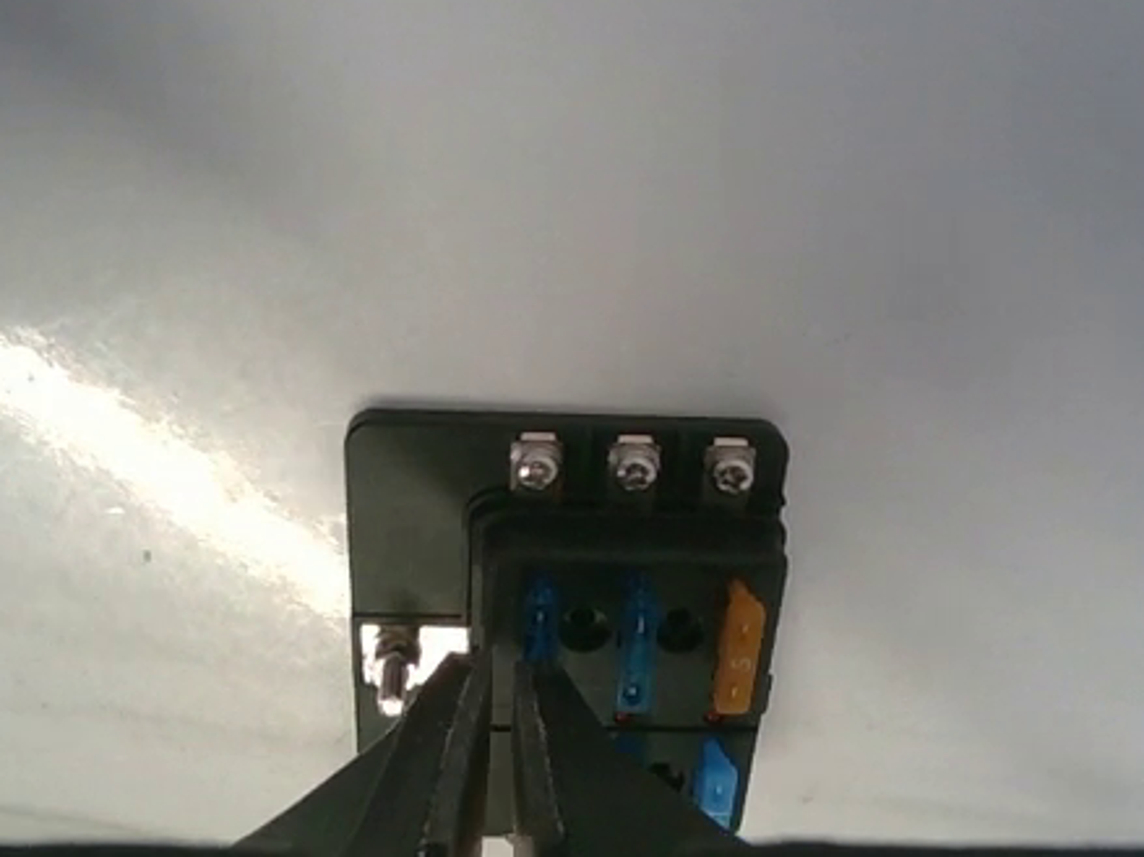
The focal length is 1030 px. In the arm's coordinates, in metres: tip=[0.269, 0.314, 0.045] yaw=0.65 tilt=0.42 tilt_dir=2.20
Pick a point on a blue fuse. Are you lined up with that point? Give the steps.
Blue fuse: at (634, 694)
Where the gripper would land: (481, 631)
Error right in the image ≈ 0.024 m
Error up in the image ≈ -0.011 m
Image right, in the arm's axes = (cos(yaw), sin(yaw)) = (cos(0.65), sin(0.65)) = (0.796, 0.605)
Image up, in the arm's axes = (-sin(yaw), cos(yaw)) = (-0.605, 0.796)
Move = error right · image right + error up · image up = 0.024 · (0.796, 0.605) + (-0.011) · (-0.605, 0.796) = (0.026, 0.006) m
Target = tip + move = (0.269, 0.314) + (0.026, 0.006) = (0.295, 0.320) m
Distance to move = √(0.026² + 0.006²) = 0.027 m
Lined up (within 0.02 m)? 0.027 ≥ 0.02, so no
